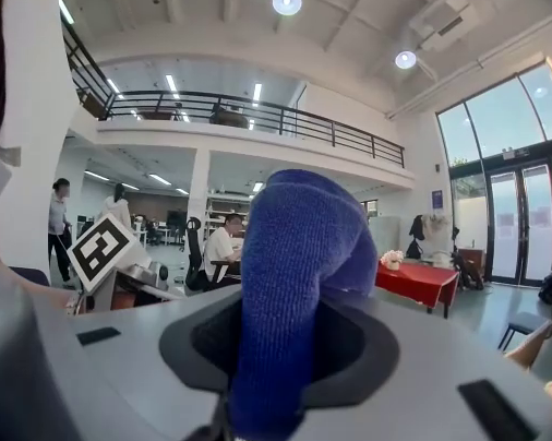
[INFO] farther of the surface at (210, 126) and the surface at (376, 95): surface at (376, 95)
[INFO] the surface at (294, 70) distance to camera (m): 3.14
[INFO] the surface at (278, 147) vs the surface at (420, 253) closest: surface at (278, 147)
[INFO] the surface at (258, 132) depth (m): 2.76
[INFO] estimated 3D distance, the surface at (210, 126) to the surface at (278, 147) (m): 1.34
[INFO] the surface at (294, 70) → the surface at (258, 132) length (m): 2.29
[INFO] d(the surface at (376, 95), the surface at (420, 253)) (m): 4.77
